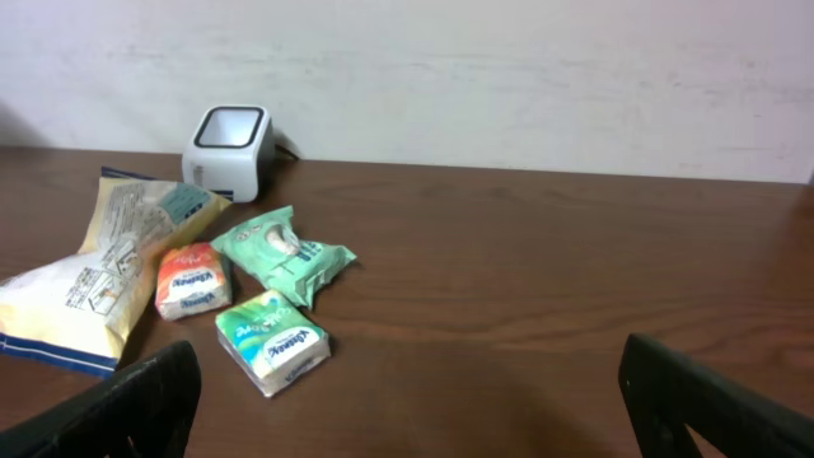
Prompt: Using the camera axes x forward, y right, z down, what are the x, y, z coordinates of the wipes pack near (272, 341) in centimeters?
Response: (27.2, -8.6, 7.6)

